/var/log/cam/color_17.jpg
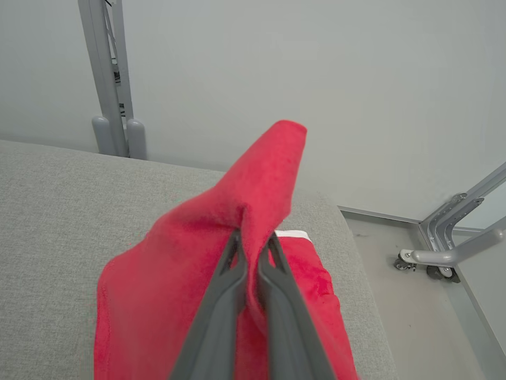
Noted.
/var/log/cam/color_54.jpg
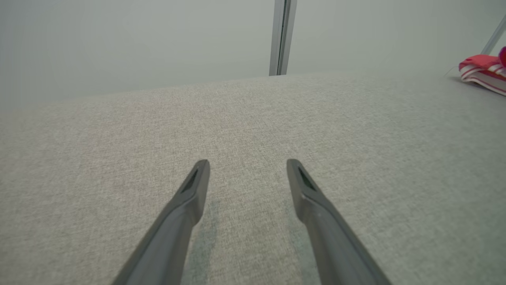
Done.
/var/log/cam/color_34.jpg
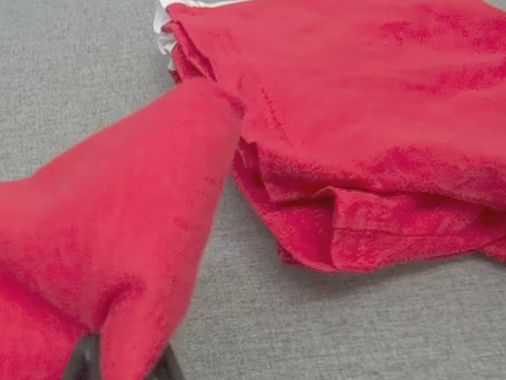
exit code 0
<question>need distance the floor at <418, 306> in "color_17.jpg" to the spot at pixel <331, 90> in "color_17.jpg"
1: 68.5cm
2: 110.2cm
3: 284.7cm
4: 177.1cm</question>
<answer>1</answer>
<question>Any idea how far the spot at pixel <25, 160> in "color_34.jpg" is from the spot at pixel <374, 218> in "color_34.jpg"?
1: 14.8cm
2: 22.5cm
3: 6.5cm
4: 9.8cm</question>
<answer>1</answer>
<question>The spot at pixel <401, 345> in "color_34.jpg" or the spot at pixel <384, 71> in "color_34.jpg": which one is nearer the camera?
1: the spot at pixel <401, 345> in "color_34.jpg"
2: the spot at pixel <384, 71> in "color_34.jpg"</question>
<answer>1</answer>
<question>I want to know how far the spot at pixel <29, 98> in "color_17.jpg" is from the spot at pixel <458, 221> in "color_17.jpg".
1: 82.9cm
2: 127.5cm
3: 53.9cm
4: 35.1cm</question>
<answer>2</answer>
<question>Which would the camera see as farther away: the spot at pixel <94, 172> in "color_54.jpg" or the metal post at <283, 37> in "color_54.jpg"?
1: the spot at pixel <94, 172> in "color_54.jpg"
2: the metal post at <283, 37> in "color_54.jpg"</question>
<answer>2</answer>
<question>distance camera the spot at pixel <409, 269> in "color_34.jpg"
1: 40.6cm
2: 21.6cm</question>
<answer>2</answer>
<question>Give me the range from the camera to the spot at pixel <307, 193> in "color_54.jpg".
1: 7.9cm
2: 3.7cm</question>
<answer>1</answer>
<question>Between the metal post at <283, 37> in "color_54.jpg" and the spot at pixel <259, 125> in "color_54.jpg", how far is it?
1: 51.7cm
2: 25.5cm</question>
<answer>1</answer>
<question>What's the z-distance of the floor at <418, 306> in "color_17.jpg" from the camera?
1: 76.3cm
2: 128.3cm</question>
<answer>1</answer>
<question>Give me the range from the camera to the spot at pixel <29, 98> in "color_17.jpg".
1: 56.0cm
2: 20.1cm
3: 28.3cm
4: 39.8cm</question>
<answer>1</answer>
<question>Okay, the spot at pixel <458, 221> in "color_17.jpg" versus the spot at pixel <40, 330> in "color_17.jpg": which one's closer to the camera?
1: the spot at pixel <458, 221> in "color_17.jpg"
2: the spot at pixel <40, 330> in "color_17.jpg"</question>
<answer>2</answer>
